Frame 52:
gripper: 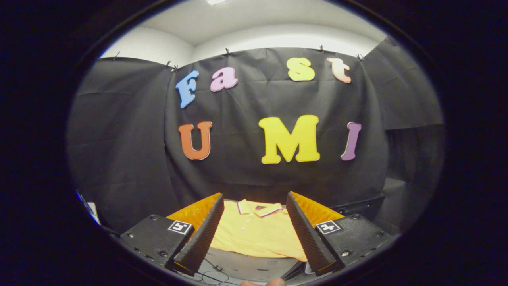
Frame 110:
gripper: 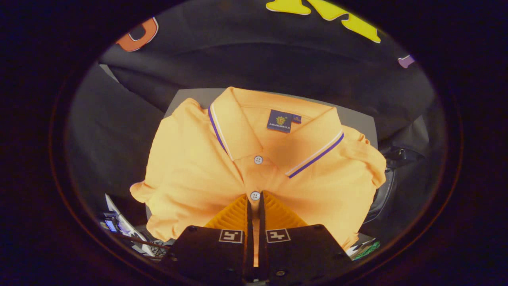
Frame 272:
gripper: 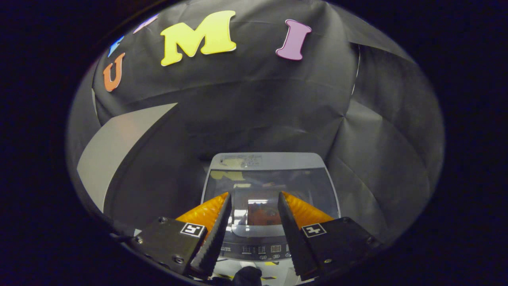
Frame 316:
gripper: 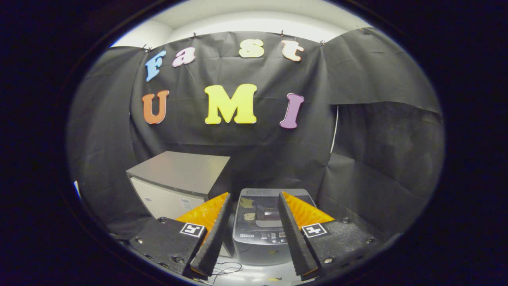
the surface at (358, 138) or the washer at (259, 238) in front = washer at (259, 238)
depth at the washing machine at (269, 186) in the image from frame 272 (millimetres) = 316
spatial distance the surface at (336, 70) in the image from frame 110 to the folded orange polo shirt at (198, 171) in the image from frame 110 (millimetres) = 632
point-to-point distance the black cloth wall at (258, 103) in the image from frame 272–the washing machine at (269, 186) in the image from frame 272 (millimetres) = 520
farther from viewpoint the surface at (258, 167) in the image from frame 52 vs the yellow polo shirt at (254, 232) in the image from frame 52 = surface at (258, 167) in the image from frame 52
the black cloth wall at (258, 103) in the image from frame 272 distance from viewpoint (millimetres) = 665
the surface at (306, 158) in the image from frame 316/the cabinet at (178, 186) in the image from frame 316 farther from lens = surface at (306, 158) in the image from frame 316
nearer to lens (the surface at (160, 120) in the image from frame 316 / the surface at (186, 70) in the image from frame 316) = surface at (186, 70) in the image from frame 316
